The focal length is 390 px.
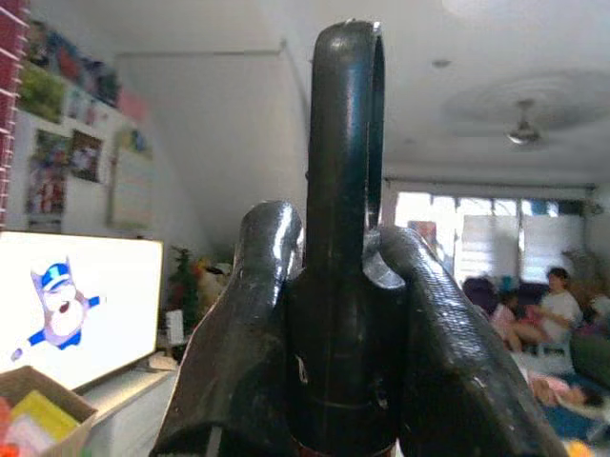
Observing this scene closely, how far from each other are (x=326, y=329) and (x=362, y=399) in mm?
13

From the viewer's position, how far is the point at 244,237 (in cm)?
9.1

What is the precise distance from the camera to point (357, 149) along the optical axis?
6.8 cm

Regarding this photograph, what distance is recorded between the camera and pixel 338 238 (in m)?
0.066

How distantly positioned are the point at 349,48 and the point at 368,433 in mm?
66

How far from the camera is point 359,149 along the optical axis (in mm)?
68

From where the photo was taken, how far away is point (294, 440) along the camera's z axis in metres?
0.063

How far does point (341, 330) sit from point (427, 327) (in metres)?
0.014

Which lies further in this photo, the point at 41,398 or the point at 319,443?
the point at 41,398

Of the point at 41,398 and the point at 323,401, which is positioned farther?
the point at 41,398

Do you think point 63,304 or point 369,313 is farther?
point 63,304

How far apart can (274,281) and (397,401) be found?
1.16 inches

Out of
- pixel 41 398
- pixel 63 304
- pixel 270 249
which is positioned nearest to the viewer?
pixel 270 249

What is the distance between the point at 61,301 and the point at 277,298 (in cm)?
148.9

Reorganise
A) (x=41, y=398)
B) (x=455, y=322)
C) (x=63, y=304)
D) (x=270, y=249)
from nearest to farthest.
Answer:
(x=455, y=322), (x=270, y=249), (x=41, y=398), (x=63, y=304)

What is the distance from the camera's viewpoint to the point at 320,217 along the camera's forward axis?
2.66 inches

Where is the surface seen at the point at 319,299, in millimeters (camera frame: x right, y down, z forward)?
(2, 12, 67)

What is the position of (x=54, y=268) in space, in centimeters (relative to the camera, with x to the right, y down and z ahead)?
(-82.3, 13.1, 125.3)

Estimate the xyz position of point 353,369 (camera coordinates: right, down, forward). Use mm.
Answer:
(8, 24, 67)

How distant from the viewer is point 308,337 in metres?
0.067

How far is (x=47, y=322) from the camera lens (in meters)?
1.228

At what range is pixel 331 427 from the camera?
66mm

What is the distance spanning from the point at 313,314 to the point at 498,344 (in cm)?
3.0
